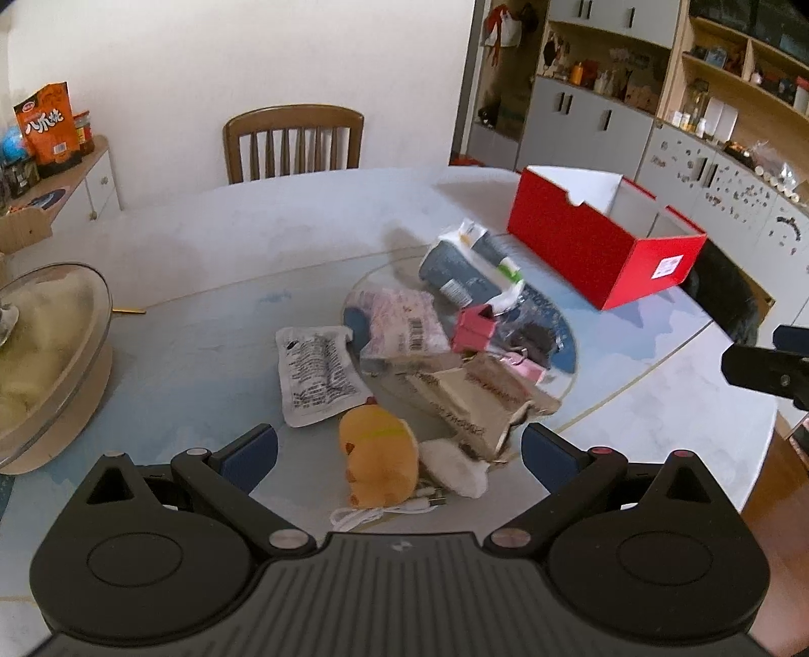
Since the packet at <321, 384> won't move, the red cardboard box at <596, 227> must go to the left in the image to meet it.
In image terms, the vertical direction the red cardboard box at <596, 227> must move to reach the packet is down.
